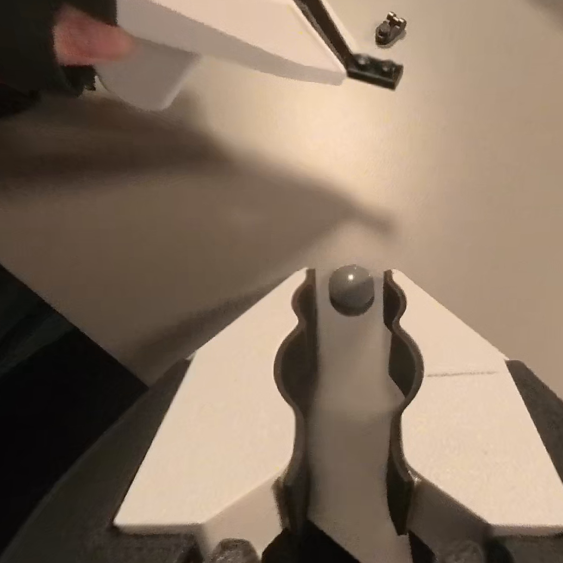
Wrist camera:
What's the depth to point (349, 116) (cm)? 18.1cm
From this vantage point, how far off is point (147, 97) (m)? 0.158m
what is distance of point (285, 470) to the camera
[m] 0.070m
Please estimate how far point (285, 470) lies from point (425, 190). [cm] 12.7cm
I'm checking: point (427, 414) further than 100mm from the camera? no
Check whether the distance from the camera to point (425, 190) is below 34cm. yes
